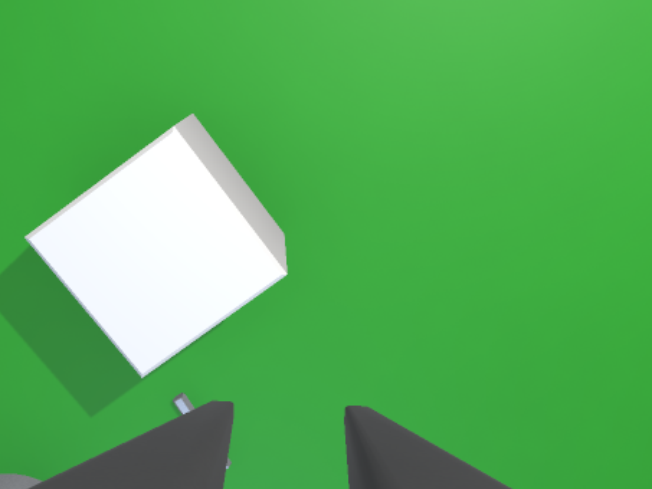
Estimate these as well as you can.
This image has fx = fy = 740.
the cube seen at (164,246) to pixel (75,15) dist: 10.8 cm
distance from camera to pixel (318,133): 30.2 cm
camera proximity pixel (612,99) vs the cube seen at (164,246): the cube seen at (164,246)
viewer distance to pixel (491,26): 29.6 cm
